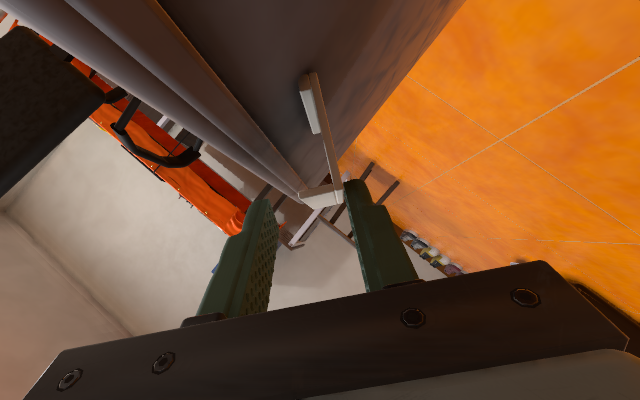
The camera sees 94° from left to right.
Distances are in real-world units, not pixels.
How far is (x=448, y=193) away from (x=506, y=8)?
0.873 m

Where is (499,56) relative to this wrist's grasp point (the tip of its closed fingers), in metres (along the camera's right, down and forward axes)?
(0.304, -0.242, 0.344)

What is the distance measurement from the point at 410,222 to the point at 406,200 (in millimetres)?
602

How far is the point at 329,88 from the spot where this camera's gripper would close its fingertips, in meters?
0.074

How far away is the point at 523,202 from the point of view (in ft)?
2.824

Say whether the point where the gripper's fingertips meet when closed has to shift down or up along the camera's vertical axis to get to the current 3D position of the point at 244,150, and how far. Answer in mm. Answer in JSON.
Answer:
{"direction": "up", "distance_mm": 26}

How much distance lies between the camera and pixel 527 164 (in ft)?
2.281

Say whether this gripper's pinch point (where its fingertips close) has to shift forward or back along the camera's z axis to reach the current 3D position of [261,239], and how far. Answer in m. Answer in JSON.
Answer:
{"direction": "back", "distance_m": 0.031}

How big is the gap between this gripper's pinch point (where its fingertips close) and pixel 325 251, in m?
2.939

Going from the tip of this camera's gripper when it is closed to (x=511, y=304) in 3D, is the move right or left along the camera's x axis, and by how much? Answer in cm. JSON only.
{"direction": "right", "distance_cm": 4.0}

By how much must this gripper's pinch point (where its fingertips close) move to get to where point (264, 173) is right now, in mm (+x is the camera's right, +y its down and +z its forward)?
(-28, -19, 23)

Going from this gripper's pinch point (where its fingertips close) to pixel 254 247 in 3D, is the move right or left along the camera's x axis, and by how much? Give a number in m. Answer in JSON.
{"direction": "left", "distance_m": 0.020}

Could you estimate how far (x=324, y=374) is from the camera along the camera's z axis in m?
0.051

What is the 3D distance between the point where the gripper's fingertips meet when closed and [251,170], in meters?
0.040

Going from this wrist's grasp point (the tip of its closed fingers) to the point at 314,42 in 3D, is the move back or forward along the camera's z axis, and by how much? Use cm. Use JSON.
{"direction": "back", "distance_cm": 2.7}

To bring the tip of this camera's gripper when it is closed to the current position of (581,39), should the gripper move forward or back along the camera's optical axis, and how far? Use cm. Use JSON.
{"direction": "forward", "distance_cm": 23.7}

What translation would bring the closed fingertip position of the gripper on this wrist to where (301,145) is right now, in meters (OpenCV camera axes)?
(-0.008, -0.041, 0.051)

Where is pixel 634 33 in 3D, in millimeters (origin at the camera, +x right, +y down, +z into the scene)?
(365, -193, 346)

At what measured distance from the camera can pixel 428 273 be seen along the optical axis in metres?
2.941

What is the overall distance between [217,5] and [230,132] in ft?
0.145
